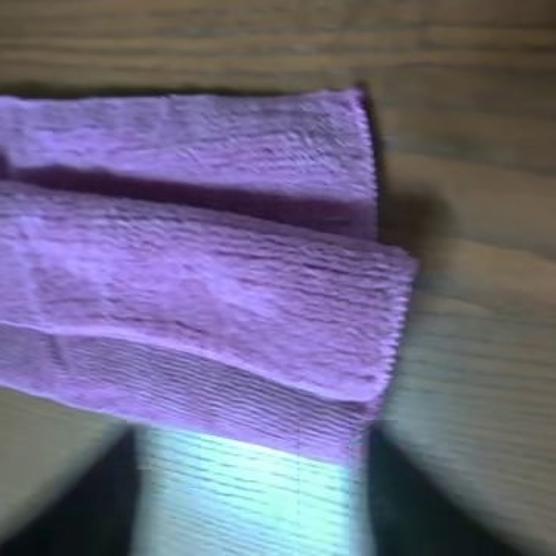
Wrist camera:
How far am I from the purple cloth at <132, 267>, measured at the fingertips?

0.112 metres.

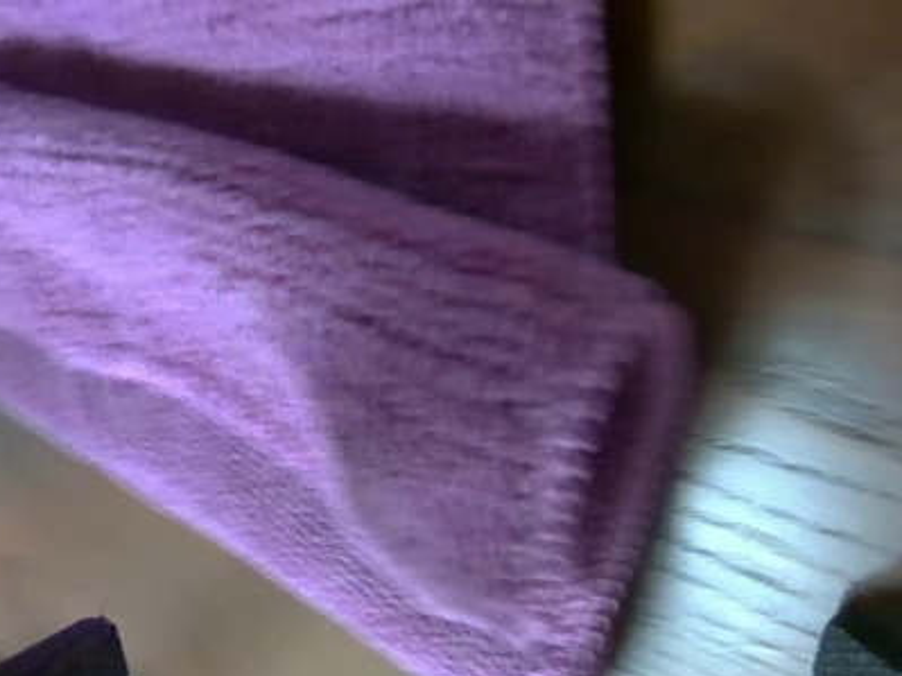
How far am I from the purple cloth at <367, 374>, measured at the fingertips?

0.041 metres.

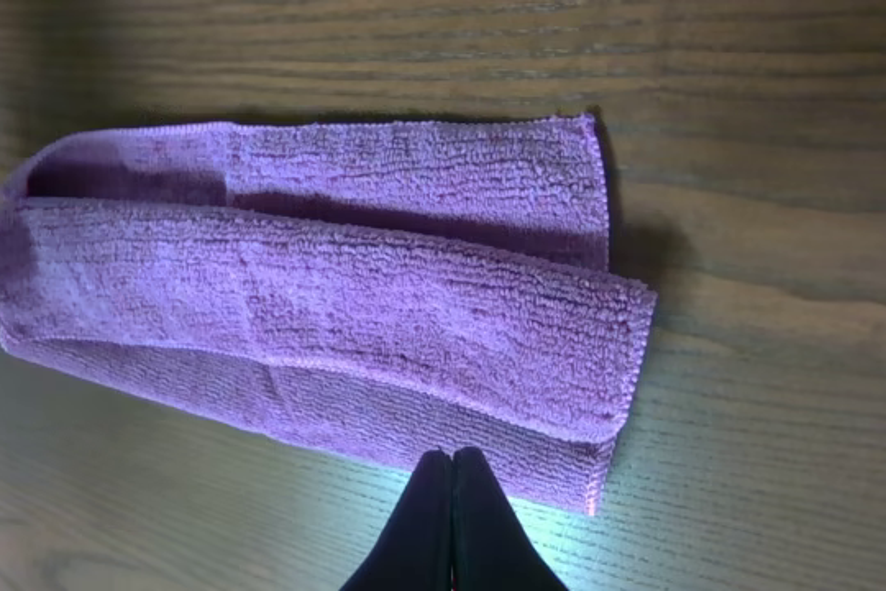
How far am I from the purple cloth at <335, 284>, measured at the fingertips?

0.102 metres.

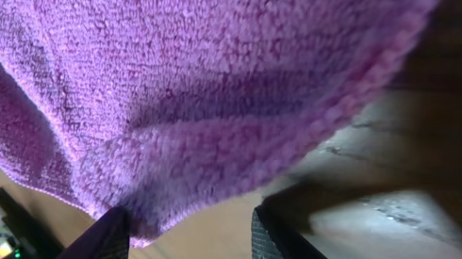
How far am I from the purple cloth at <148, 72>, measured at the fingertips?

0.051 metres.

